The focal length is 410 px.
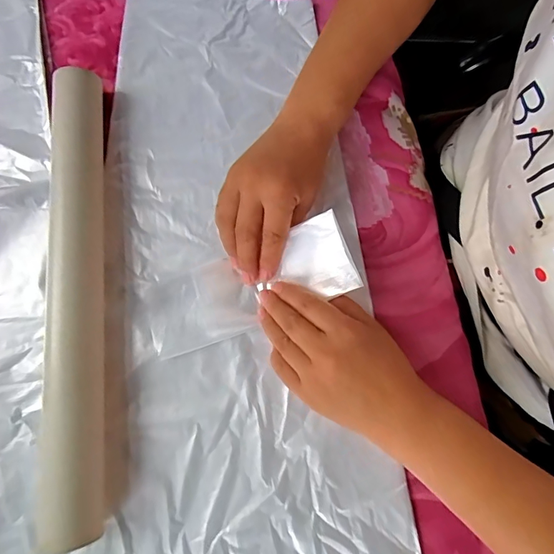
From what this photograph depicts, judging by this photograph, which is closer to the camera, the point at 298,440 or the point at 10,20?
the point at 298,440

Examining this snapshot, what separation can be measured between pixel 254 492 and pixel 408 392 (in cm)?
13.5

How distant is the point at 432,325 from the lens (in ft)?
1.11

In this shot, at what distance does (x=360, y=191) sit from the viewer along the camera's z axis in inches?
14.03

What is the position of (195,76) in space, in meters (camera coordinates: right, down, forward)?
(-0.077, -0.191, 0.379)

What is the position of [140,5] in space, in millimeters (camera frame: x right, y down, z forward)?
(-135, -269, 390)

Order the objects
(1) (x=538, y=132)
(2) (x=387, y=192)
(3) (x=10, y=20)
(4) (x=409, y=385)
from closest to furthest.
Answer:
(1) (x=538, y=132)
(4) (x=409, y=385)
(2) (x=387, y=192)
(3) (x=10, y=20)

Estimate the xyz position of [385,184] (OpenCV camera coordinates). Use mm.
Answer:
(97, -83, 357)

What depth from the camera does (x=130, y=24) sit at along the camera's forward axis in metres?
0.39

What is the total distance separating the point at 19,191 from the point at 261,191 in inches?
8.61

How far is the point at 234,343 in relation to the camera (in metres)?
0.34

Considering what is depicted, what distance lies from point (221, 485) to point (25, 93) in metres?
0.38

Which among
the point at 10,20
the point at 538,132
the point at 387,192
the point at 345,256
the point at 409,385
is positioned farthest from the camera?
the point at 10,20

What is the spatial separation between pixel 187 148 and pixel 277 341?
0.620 ft

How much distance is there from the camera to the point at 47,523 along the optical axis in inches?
11.31

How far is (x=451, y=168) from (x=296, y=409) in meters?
0.26

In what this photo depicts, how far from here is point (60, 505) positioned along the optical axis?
0.951ft

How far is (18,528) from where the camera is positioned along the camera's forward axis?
0.32m

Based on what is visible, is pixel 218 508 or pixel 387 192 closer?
pixel 218 508

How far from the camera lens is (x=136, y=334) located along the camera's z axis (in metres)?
0.34

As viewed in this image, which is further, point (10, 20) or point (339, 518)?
point (10, 20)

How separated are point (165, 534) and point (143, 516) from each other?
0.02 metres

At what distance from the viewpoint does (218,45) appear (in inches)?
14.97
